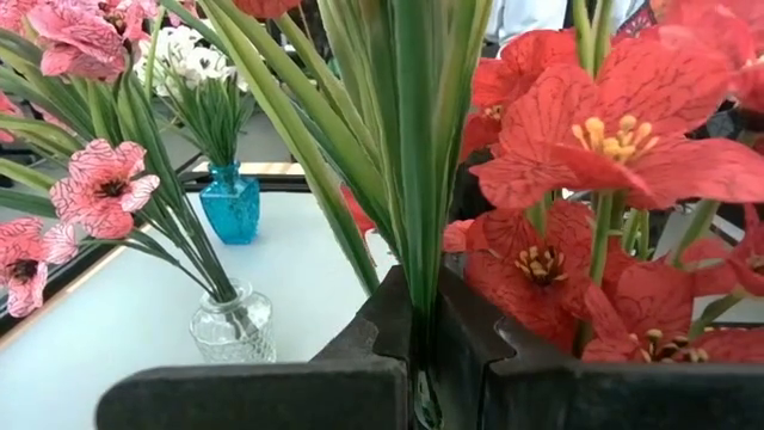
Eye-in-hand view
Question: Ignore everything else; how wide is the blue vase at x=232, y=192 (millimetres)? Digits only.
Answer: 84

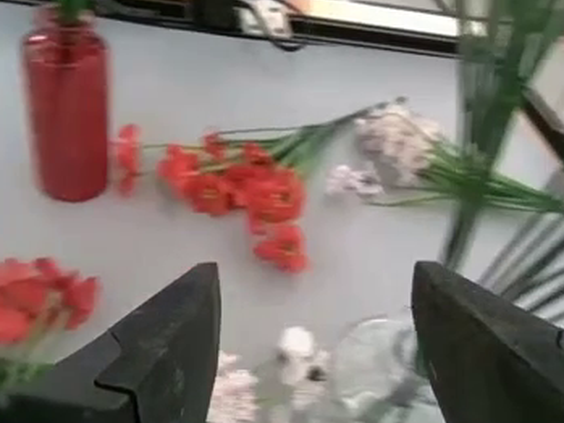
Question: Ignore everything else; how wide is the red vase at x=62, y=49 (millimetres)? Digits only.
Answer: 48

